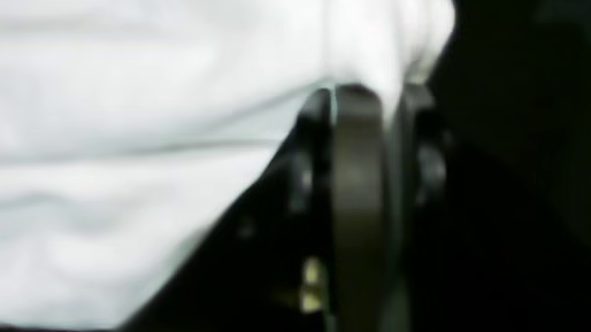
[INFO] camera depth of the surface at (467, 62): 18.6 cm
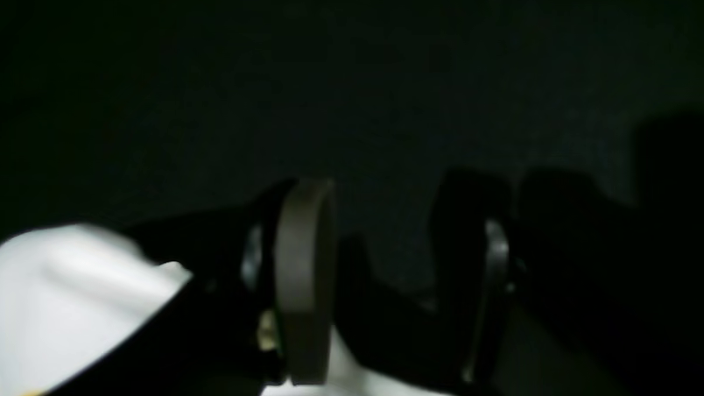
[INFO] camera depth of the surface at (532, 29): 18.4 cm
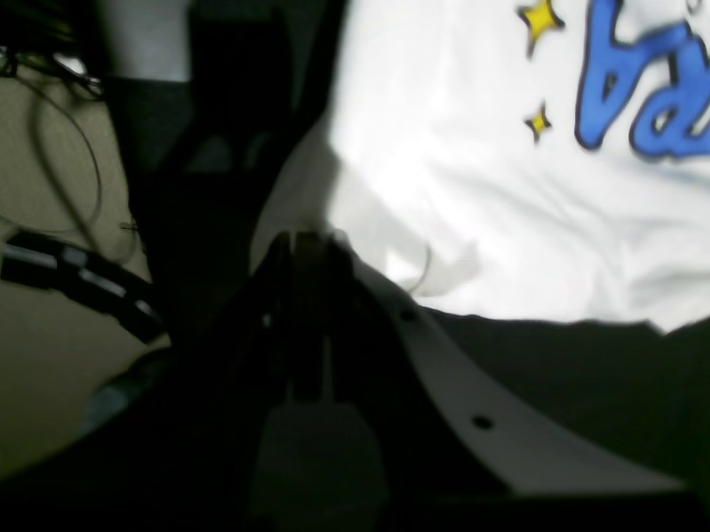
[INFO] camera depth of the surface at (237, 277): 19.2 cm
